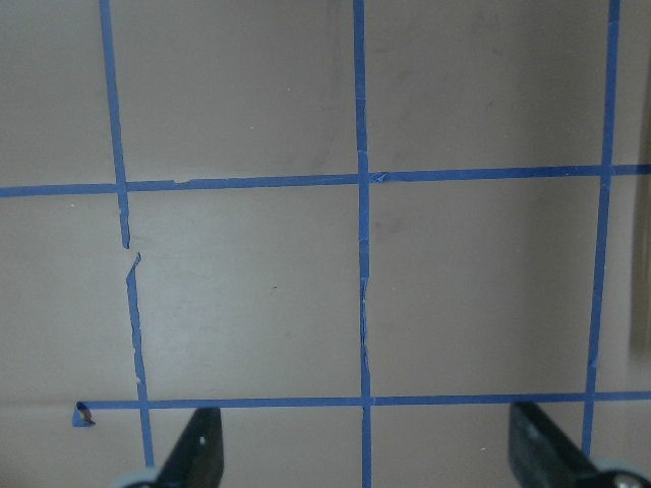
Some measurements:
The distance between the lens and pixel (106, 399) is 519 mm.
The camera's distance to pixel (386, 467) comes out to 524 mm.
Out of pixel (193, 354) and pixel (519, 432), closest to the camera is pixel (519, 432).
From where the picture was taken, pixel (269, 225) is about 478 mm away.
The distance separating pixel (519, 432) and pixel (193, 354) is roughly 424 mm.
Judging by eye, pixel (501, 419) is 509 mm from the camera.
The camera sees pixel (591, 253) at a depth of 473 mm.
The segment joining pixel (269, 225) and pixel (501, 419) has a length of 324 mm.
